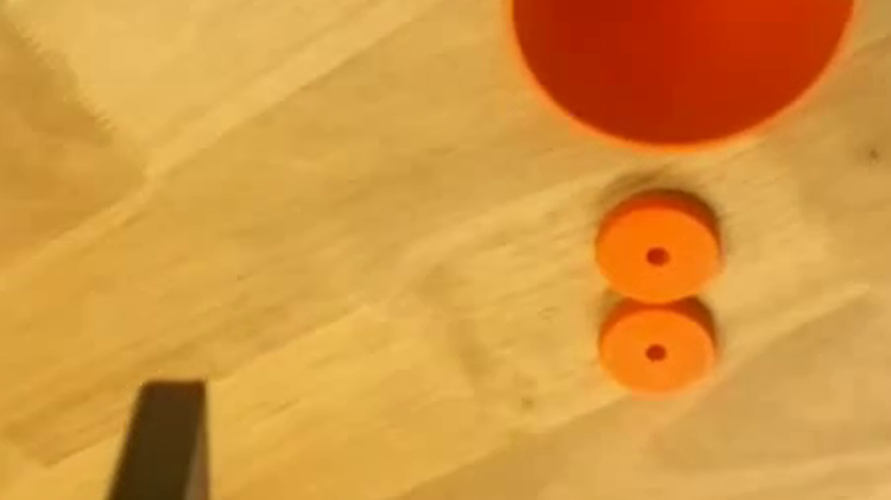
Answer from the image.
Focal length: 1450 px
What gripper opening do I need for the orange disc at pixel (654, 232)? 3.7 cm.
